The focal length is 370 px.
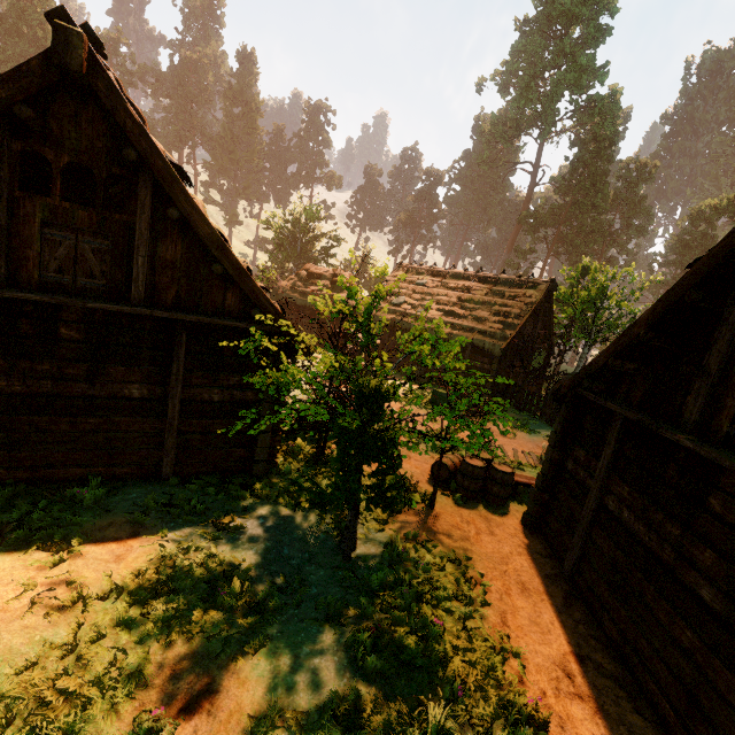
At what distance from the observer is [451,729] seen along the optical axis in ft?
14.6

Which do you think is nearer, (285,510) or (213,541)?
(213,541)

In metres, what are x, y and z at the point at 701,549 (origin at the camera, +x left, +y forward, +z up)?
(-4.48, 4.93, -2.44)

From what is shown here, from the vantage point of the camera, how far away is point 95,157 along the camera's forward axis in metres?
6.60

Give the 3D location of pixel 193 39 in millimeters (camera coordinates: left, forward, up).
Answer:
(28791, 60812, 54256)

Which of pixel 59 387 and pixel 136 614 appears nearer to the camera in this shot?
pixel 136 614

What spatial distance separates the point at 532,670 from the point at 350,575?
3107 millimetres

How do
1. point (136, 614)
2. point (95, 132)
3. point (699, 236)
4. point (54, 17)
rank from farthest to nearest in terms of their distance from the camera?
point (699, 236)
point (95, 132)
point (54, 17)
point (136, 614)

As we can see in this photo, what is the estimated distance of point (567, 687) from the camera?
5273 mm

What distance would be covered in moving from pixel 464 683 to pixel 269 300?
7345 millimetres

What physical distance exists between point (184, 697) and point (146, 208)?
768 centimetres

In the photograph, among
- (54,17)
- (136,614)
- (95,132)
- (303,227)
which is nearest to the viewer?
(136,614)

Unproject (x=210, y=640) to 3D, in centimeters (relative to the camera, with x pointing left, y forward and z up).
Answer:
(212, 498, -370)

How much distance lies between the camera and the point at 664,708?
502cm

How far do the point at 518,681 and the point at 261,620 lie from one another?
377cm

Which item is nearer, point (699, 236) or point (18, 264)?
point (18, 264)

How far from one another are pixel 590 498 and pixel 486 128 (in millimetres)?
63705

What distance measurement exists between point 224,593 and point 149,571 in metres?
1.23

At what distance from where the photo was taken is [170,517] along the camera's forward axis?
23.1 feet

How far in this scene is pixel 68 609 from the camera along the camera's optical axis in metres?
4.80

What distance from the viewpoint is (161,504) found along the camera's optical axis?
7.26 metres

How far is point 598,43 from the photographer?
1783 inches

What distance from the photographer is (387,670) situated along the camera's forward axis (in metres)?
5.00
